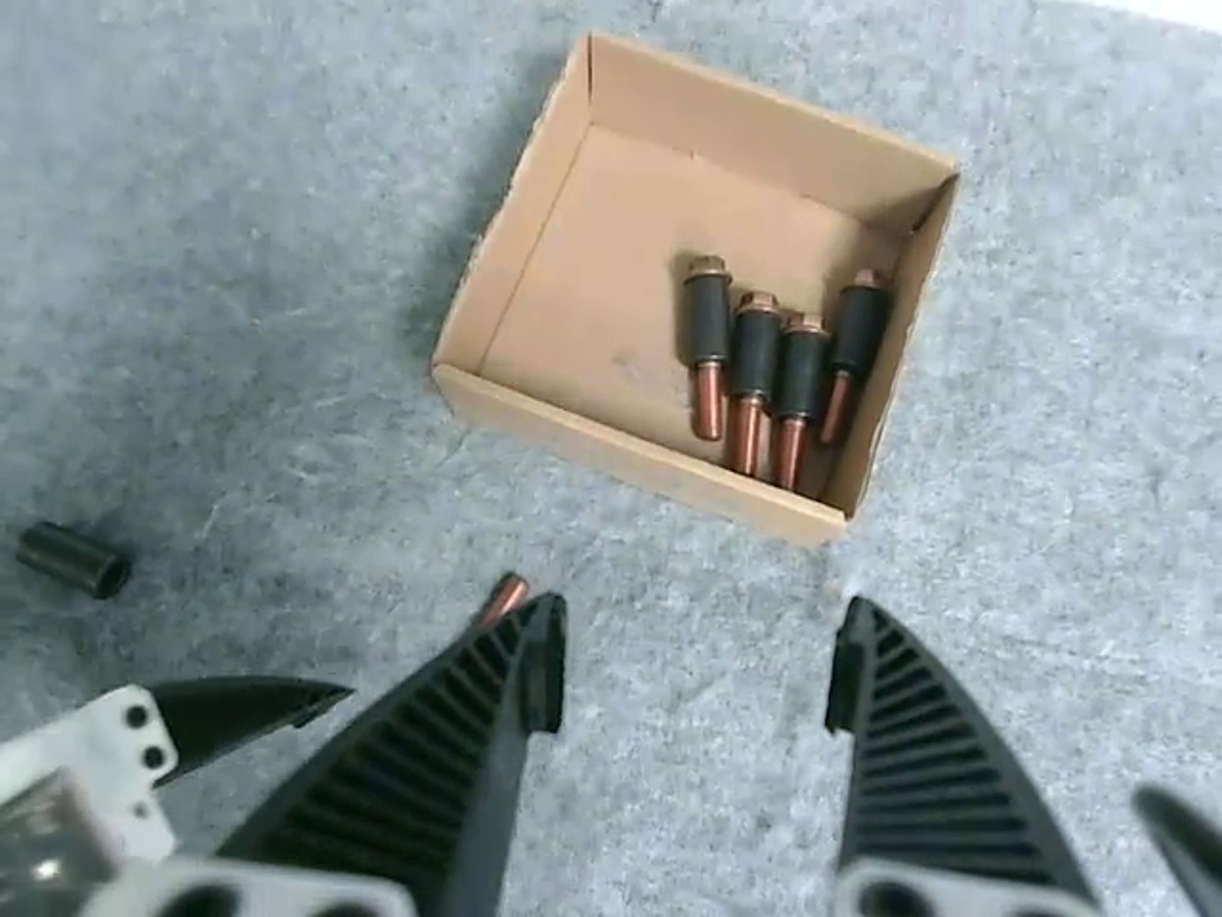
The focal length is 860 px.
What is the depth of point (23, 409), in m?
0.339
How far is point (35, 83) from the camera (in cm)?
37.8
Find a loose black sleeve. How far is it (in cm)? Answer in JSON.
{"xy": [73, 558], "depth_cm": 31.3}
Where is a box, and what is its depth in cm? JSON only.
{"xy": [516, 287], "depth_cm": 35.8}
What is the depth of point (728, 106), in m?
0.340
